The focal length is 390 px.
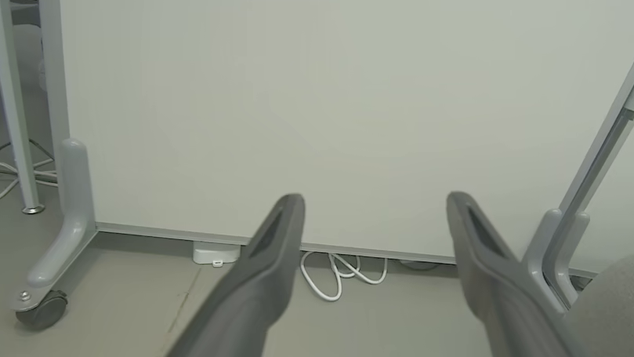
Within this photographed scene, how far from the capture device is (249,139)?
709 millimetres

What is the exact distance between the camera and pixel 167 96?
2.216ft

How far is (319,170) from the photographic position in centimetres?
73.6

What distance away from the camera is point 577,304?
1.924 feet

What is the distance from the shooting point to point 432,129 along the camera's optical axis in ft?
2.269

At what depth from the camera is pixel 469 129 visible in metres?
0.690

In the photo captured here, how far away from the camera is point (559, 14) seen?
1.924ft

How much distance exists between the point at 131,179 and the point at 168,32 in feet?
0.912

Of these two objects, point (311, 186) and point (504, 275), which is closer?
point (504, 275)

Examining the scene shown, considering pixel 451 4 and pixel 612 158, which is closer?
pixel 451 4

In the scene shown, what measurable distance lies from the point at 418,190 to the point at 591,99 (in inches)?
15.11

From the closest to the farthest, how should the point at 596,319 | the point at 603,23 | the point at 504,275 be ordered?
the point at 504,275, the point at 596,319, the point at 603,23

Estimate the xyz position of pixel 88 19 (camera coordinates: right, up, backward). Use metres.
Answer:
(-0.337, 0.237, -0.622)

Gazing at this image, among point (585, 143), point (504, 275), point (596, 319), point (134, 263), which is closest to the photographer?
point (504, 275)

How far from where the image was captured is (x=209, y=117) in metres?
0.690

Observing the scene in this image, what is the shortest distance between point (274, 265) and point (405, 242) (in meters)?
0.769

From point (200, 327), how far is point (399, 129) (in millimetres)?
656

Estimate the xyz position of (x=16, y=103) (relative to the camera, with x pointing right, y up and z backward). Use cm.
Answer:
(-57.6, 14.6, -82.6)

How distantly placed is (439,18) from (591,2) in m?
0.273

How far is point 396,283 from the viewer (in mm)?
857

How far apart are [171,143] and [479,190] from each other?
1.947 ft

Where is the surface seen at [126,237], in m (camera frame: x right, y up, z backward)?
(-0.398, -0.125, -0.886)

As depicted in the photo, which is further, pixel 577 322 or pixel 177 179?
pixel 177 179
